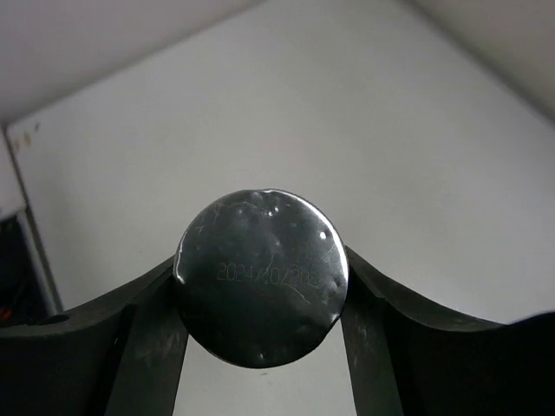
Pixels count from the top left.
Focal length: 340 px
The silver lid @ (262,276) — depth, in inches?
4.3 in
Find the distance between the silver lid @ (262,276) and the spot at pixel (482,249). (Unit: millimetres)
378 mm
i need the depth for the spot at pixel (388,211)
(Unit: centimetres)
42.3 cm
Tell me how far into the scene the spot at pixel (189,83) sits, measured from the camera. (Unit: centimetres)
52.5 cm
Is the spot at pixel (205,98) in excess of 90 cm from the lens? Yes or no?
No
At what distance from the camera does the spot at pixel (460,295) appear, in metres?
0.381 m
